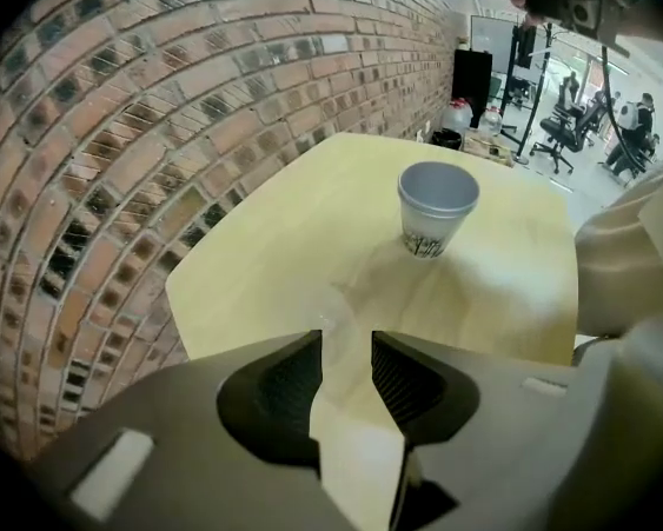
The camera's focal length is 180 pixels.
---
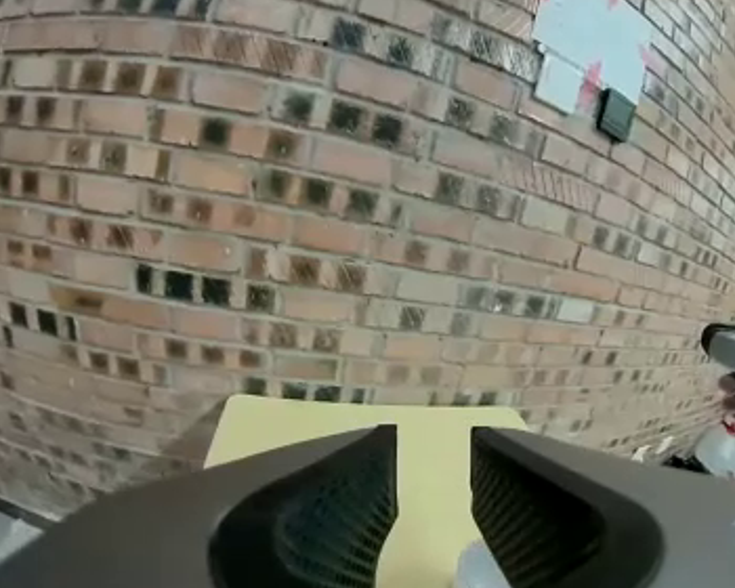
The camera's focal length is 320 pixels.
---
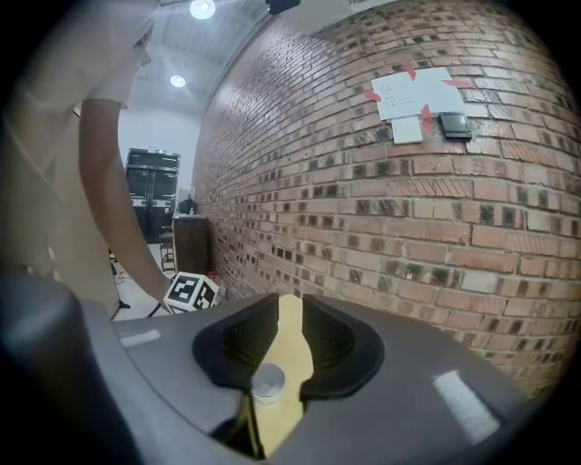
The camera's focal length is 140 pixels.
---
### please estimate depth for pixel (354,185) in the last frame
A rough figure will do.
Looks like 17 inches.

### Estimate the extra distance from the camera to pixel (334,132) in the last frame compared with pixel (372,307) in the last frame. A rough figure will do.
My estimate is 3 inches.

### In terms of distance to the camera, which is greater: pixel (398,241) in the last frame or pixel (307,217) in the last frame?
It would be pixel (307,217) in the last frame.

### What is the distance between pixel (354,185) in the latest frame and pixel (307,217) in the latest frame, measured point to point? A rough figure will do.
It comes to 9 inches.

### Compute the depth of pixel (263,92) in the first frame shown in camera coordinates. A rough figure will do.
It's about 10 inches away.

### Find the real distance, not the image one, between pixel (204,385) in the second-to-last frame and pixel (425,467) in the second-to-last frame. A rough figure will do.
It's about 16 inches.

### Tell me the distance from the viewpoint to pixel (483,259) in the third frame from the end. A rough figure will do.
Maybe 7 inches.

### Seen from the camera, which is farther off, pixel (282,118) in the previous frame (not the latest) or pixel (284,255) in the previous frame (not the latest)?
It's pixel (284,255) in the previous frame (not the latest).

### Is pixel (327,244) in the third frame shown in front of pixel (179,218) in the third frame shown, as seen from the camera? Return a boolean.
true

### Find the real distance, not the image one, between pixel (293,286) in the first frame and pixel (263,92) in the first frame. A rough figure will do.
My estimate is 16 inches.

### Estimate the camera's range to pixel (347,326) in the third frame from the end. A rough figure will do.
It's roughly 7 inches from the lens.

